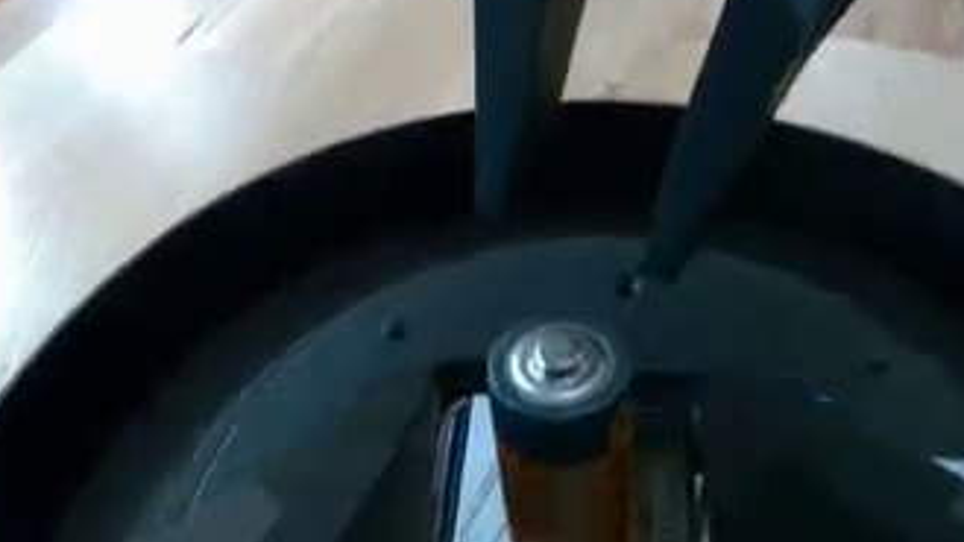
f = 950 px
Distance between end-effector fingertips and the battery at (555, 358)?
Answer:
Roughly 1.7 cm
